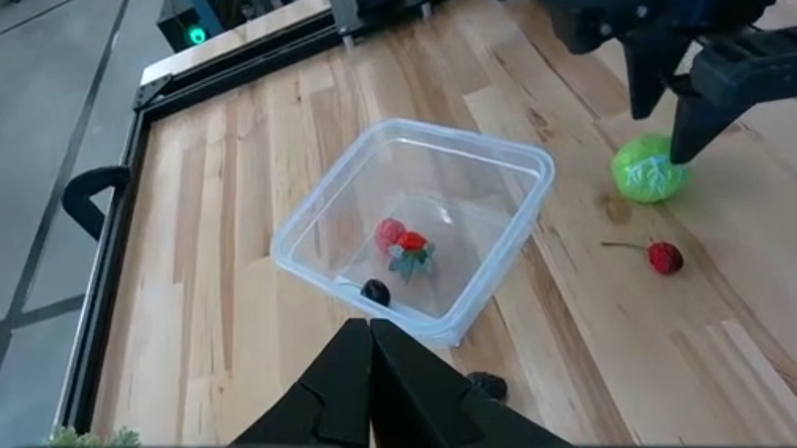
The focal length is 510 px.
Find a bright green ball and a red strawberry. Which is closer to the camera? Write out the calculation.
Bright green ball: pixel (650, 179), depth ≈ 35.9 cm
Red strawberry: pixel (391, 228), depth ≈ 44.6 cm
Depths: 35.9 < 44.6
Answer: bright green ball
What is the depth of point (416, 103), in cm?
55.3
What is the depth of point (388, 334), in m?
0.096
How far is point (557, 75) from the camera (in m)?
0.502
